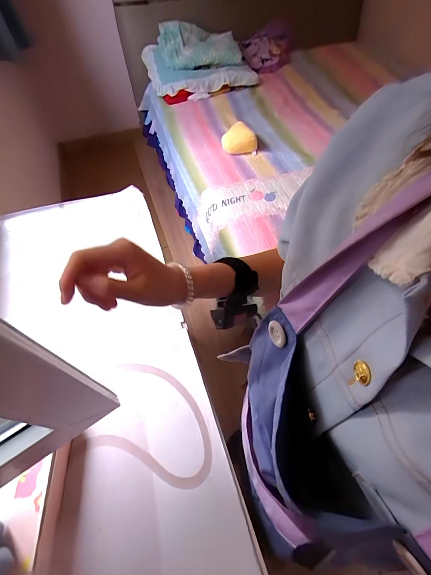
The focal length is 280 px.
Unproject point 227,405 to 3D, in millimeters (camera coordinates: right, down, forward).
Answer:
(47, 454, 1067)

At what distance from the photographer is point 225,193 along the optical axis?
1448 mm

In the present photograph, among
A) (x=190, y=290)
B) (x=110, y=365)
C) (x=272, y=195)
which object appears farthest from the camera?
(x=272, y=195)

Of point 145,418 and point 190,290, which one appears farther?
point 145,418

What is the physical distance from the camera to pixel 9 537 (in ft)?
1.467

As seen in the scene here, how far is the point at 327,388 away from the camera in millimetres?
200

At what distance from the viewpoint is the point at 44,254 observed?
93.1cm

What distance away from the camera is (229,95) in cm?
233.1

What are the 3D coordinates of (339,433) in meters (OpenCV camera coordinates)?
(0.087, 0.102, 0.193)

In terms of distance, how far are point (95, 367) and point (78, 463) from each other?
0.198 meters

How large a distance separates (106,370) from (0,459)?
0.344 m

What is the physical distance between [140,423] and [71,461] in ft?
0.467

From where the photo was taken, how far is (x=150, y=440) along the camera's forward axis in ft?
1.902

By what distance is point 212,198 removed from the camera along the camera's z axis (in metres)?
1.433

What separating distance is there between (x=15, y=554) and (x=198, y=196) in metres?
1.437

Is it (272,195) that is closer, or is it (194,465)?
(194,465)

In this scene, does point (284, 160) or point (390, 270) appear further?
point (284, 160)

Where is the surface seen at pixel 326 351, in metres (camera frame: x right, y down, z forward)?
(0.081, 0.047, 0.203)

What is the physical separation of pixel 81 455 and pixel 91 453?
0.018 m

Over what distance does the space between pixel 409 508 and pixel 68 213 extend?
1.111m

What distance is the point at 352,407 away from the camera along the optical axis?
0.179 m

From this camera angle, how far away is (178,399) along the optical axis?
618mm

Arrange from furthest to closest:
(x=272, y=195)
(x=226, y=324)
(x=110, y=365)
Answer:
(x=272, y=195)
(x=110, y=365)
(x=226, y=324)
